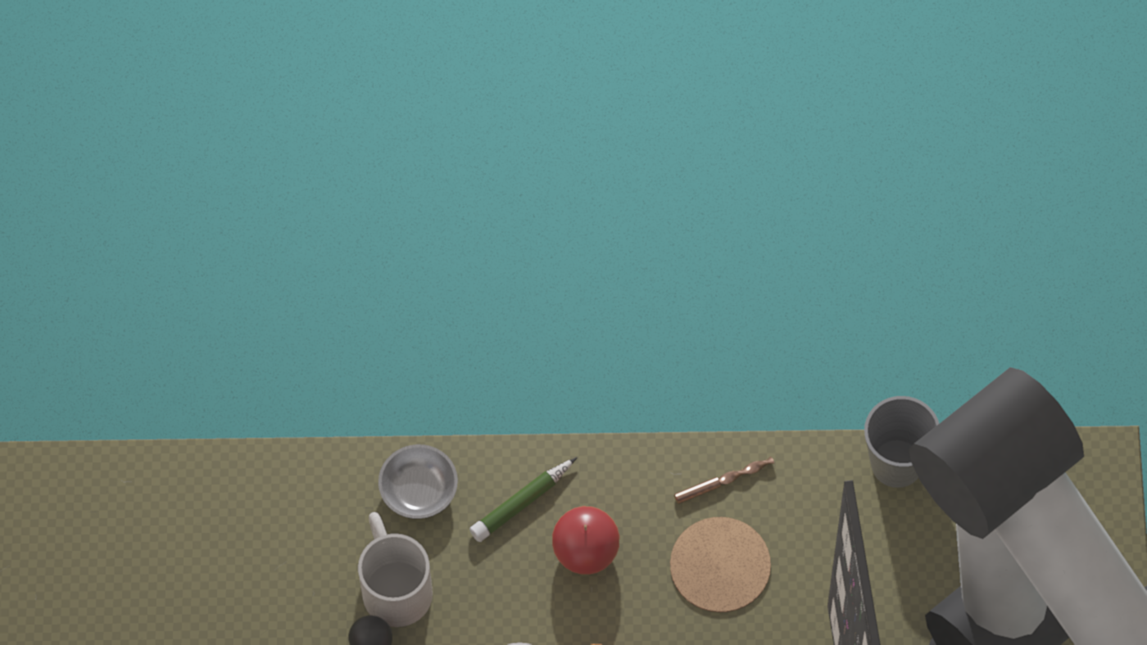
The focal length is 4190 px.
Check whether the distance from the camera to the cup at (896, 437) is below 2.6 metres.
[A] No
[B] Yes
A
Looking at this photo, what's the depth of point (680, 183)?
[A] 9.51 metres
[B] 5.01 metres
B
Please tell me whether point (1076, 549) or point (395, 155) is farther from the camera.
[A] point (1076, 549)
[B] point (395, 155)
B
